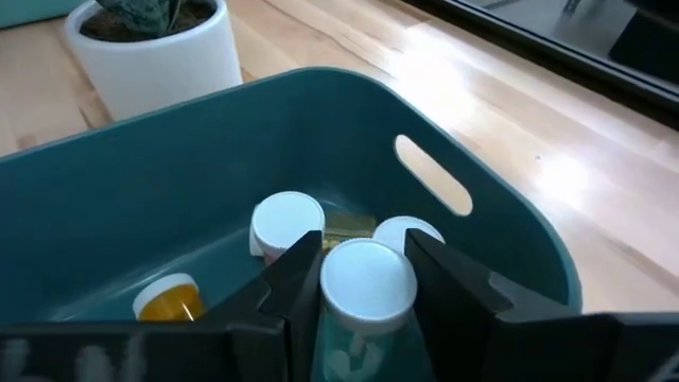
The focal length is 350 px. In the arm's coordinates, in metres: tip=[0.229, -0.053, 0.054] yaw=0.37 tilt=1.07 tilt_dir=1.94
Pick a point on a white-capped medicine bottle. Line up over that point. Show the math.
White-capped medicine bottle: at (367, 281)
Where the gripper would land: (371, 247)
Gap right in the picture ≈ -0.002 m
Gap up in the picture ≈ -0.017 m
Picture right, in the arm's axes = (cos(yaw), sin(yaw)) = (cos(0.37), sin(0.37)) = (0.932, 0.362)
Picture up, in the arm's axes = (-sin(yaw), cos(yaw)) = (-0.362, 0.932)
Move = gap right × picture right + gap up × picture up = -0.002 × (0.932, 0.362) + (-0.017) × (-0.362, 0.932) = (0.004, -0.017) m
Goal = tip + move = (0.229, -0.053) + (0.004, -0.017) = (0.233, -0.070) m
Length of the move = √(0.004² + (-0.017)²) = 0.017 m
Lined up already (within 0.02 m)? 0.017 < 0.02, so yes
